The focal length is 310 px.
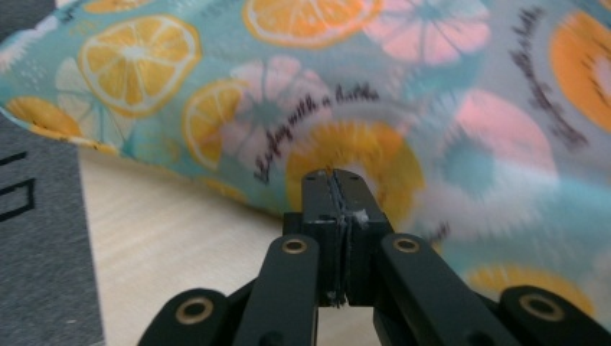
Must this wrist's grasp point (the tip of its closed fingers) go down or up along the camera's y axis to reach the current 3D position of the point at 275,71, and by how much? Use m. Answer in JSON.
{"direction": "up", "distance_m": 0.052}

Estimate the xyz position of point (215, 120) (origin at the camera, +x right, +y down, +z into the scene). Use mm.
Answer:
(-40, -24, 140)

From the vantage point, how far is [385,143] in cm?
12.7

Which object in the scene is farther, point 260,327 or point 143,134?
point 143,134

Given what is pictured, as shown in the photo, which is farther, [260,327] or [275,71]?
[275,71]

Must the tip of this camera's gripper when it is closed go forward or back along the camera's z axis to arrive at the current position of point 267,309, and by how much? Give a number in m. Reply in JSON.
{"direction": "back", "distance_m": 0.061}

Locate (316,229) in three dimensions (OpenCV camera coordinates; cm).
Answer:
(0.3, 1.4, 7.8)

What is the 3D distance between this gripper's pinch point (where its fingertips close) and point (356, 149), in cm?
2.0

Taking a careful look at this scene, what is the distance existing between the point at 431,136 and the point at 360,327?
82 mm

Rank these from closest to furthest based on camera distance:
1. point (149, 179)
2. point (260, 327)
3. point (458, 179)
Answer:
1. point (260, 327)
2. point (458, 179)
3. point (149, 179)

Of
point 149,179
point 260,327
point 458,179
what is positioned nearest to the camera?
point 260,327

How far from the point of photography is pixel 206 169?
0.487 ft

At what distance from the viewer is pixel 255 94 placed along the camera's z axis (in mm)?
135

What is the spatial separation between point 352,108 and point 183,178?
0.299 ft

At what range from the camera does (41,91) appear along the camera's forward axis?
14.7 centimetres

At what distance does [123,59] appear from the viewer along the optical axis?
144mm

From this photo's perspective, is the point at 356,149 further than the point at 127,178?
No

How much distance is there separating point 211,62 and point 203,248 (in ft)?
0.28

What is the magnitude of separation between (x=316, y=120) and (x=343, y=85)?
1.8cm

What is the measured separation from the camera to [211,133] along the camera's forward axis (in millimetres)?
142

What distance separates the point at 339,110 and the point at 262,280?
0.286ft

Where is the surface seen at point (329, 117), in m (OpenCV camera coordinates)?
(0.010, -0.023, 0.131)

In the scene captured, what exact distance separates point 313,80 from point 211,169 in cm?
6.3

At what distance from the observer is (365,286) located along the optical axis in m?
0.08

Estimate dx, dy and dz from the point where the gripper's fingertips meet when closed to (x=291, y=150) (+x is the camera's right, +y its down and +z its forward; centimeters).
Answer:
(-1.5, -1.7, 1.5)

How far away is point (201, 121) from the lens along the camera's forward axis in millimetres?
141

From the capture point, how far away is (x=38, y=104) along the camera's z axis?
0.15 metres
